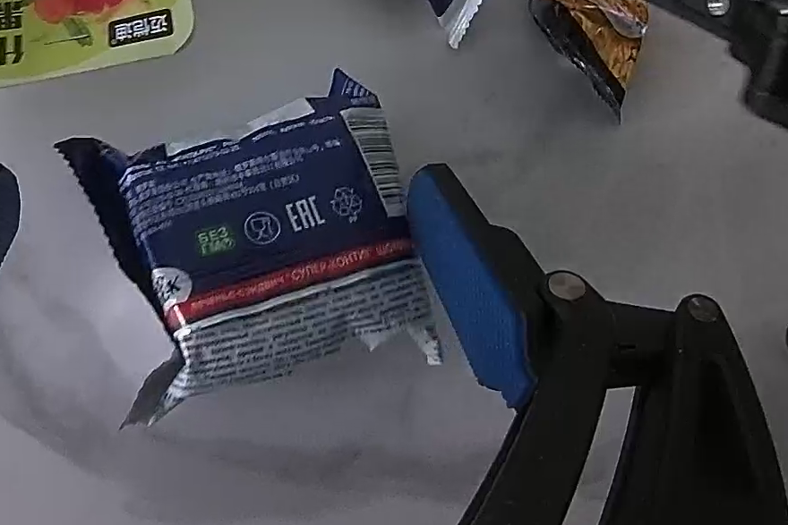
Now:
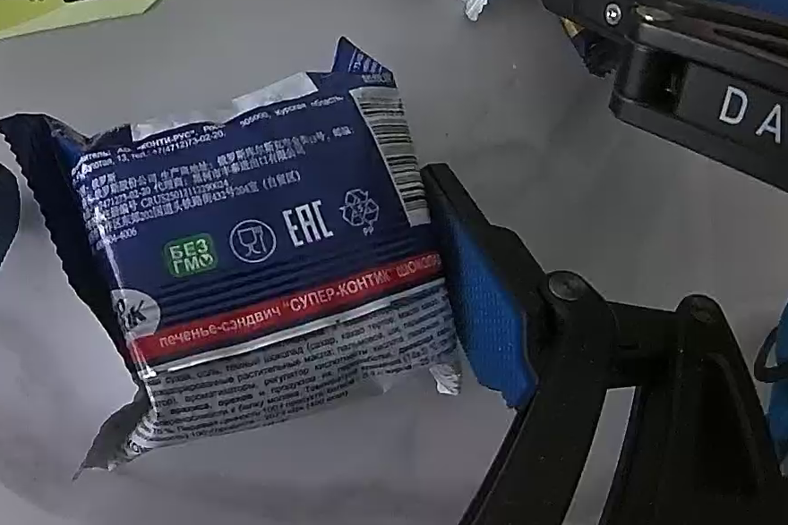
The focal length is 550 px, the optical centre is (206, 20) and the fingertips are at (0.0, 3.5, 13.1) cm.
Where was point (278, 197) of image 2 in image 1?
[281, 194]
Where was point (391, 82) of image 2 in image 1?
[376, 103]
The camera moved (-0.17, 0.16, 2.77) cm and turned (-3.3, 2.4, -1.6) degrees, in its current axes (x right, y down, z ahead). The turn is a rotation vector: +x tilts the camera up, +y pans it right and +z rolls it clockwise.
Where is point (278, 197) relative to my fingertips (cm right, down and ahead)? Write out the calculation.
Match in image 1: (281, 194)
Lens distortion: small
Without the rotation = (281, 194) rotated by (3.3, -2.4, 1.6) degrees = (252, 161)
Disparity in y = 161 - 197 = -36 px
Pixels from centre = 161 - 20 = 141 px
Depth = (focal length · move down - pixels from centre · move ahead) / disparity = (550 · 0.16 - 141 · 2.77) / (-36) = (88 - 390.57) / (-36) = -302.57 / (-36) = 8.4 cm
Right of the camera = (x - centre x) · depth / focal length = (278 - 206) · 8.4 / 550 = 1.1 cm
Down from the camera = (y - centre y) · depth / focal length = (197 - 20) · 8.4 / 550 = 2.7 cm
Offset = (right, down, depth) - fingertips = (1.1, 2.7, 8.4) - (0.0, 3.5, 13.1) = (1.1, -0.8, -4.7) cm
If I closed now, would that point be between the fingertips? no
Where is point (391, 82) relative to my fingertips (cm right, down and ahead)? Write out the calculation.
Match in image 1: (376, 103)
Lens distortion: small
Without the rotation = (376, 103) rotated by (3.3, -2.4, 1.6) degrees = (348, 74)
Disparity in x = 348 - 391 = -43 px
Pixels from centre = 348 - 206 = 142 px
Depth = (focal length · move right - pixels from centre · move ahead) / disparity = (550 · (-0.17) - 142 · 2.77) / (-43) = (-93.5 - 393.34) / (-43) = -486.84 / (-43) = 11.3 cm
Right of the camera ≈ 4.0 cm
Down from the camera ≈ 1.3 cm
Offset = (right, down, depth) - fingertips = (4.0, 1.3, 11.3) - (0.0, 3.5, 13.1) = (4.0, -2.2, -1.8) cm
If I closed now, would that point be between the fingertips? no
